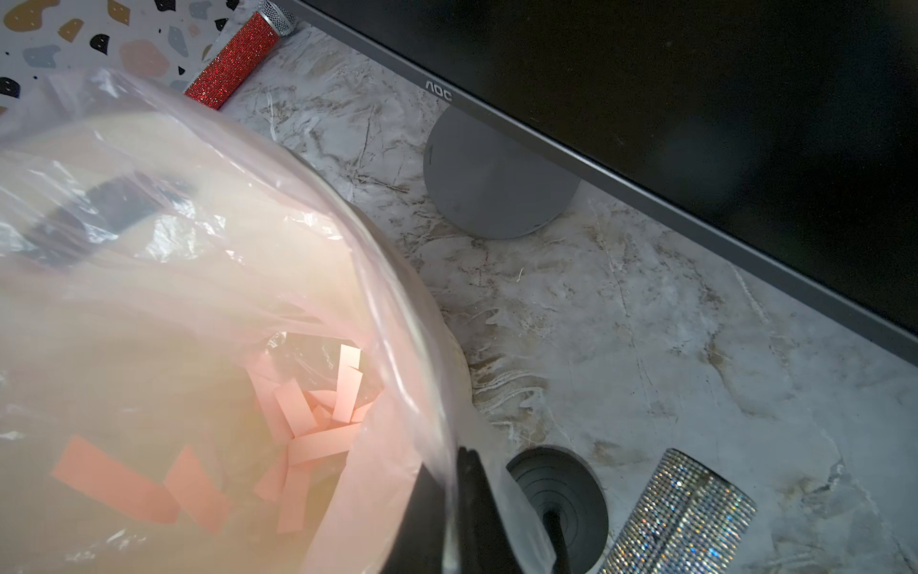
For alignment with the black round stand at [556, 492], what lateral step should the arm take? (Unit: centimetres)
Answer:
10.6 centimetres to the right, approximately.
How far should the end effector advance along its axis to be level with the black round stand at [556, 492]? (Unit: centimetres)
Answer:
Still 14.7 centimetres.
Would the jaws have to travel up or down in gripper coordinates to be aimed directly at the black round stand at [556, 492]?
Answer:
Go down.
